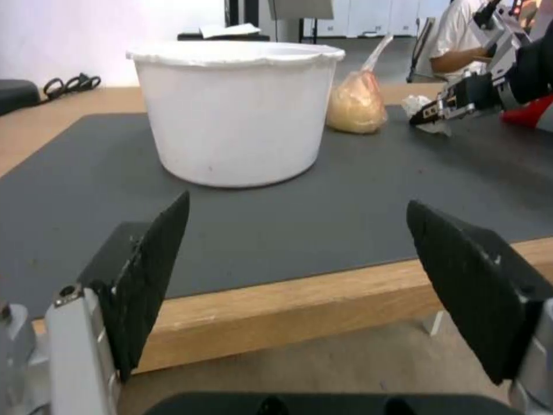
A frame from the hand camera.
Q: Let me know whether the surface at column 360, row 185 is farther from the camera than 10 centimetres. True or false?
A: true
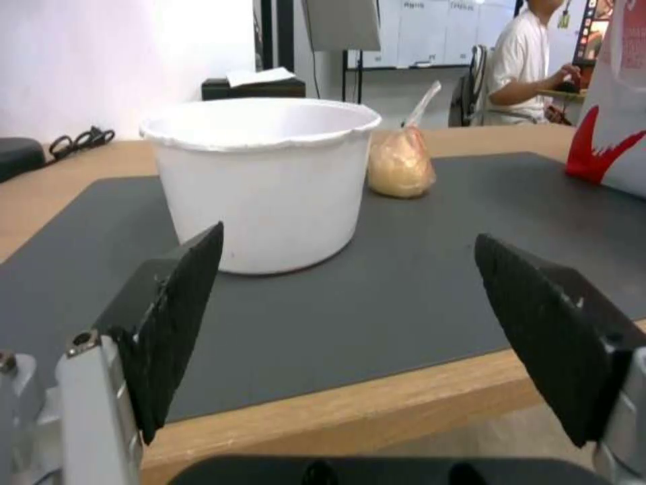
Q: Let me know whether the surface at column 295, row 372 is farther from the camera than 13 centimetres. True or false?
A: true
